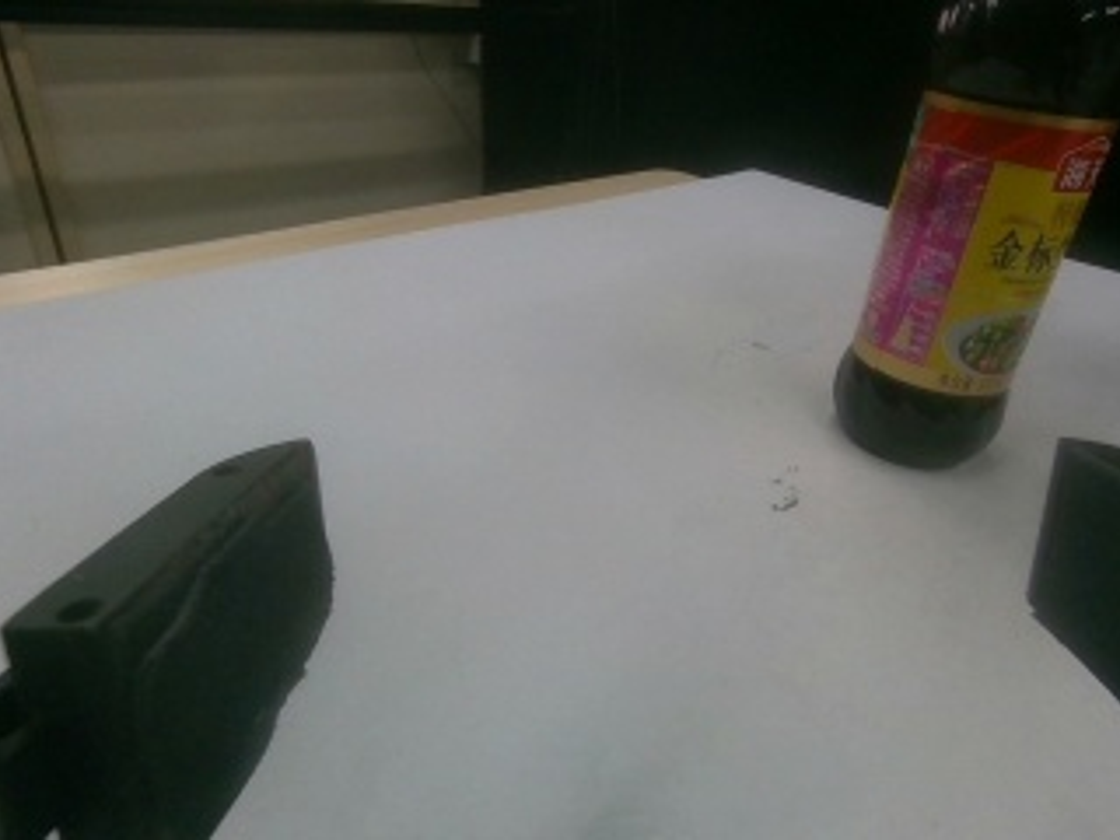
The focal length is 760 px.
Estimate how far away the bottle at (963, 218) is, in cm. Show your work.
Physical size ~ 5.9 cm
Opposite edges: (892, 198), (1068, 247)
Apparent size = sqrt((1068 - 892)**2 + (247 - 198)**2) = 183 px
Distance = focal length * physical size / apparent size = 760 * 5.9 / 183 = 24.5 cm
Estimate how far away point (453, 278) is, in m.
0.41
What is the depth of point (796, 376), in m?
0.35
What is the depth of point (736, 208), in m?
0.57
